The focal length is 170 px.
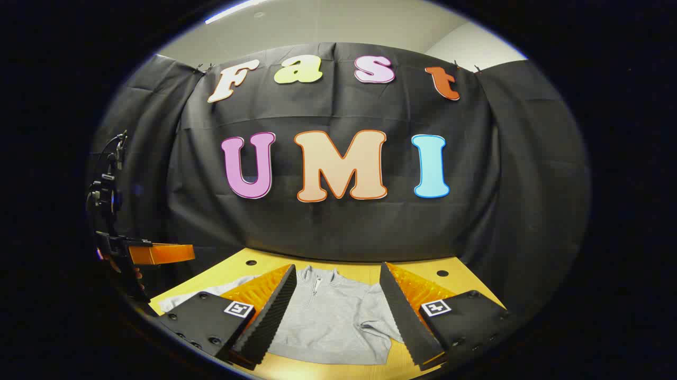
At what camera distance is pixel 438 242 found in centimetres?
67.2

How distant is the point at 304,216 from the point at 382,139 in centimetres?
50.1

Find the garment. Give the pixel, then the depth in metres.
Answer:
[323, 316], 0.350 metres

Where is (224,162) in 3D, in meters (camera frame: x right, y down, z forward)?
(-0.532, -0.149, 0.655)

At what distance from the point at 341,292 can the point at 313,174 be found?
1.707 feet

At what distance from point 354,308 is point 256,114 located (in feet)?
3.135

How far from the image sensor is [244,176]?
67.4 cm

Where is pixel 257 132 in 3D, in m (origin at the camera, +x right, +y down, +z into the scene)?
(-0.362, -0.295, 0.662)

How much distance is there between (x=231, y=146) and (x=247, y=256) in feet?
1.958

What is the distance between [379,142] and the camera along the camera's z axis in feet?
2.227

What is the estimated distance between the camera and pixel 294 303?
40.9cm

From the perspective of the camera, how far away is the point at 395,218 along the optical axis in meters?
0.690

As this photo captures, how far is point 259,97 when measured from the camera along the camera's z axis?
654mm

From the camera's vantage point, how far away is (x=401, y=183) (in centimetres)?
68.8

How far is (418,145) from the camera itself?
0.683 m
